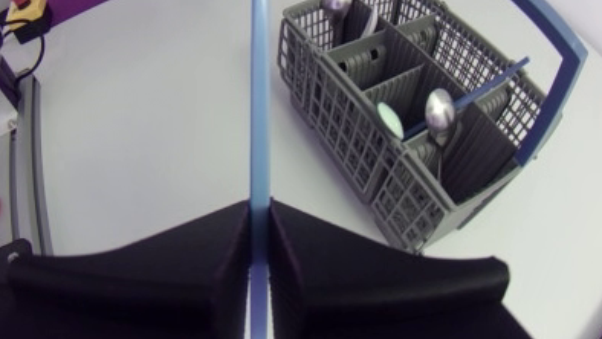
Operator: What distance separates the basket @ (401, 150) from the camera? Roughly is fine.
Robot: about 21 cm
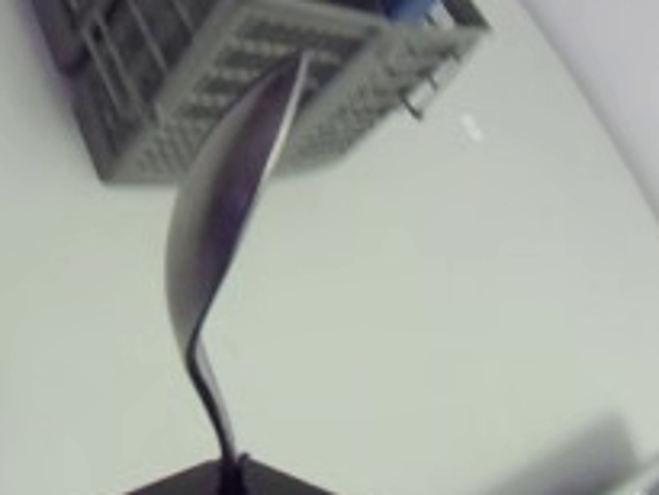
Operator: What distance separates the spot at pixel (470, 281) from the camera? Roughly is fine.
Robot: about 42 cm
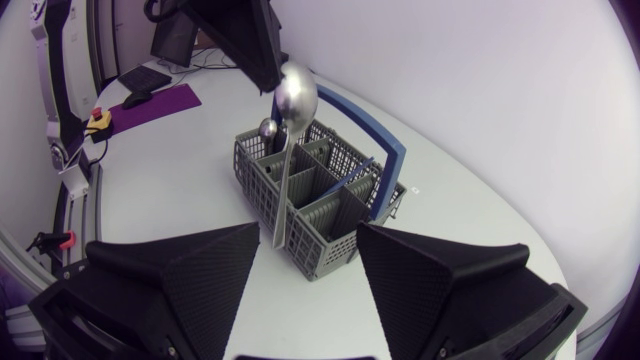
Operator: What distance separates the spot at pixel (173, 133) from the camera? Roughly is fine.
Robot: about 51 cm
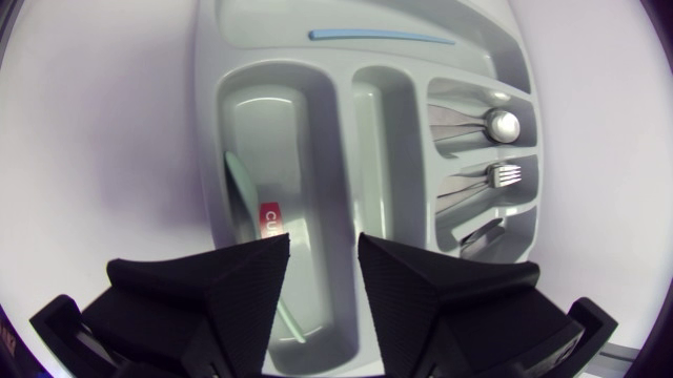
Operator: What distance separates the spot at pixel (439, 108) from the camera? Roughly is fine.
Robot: about 19 cm
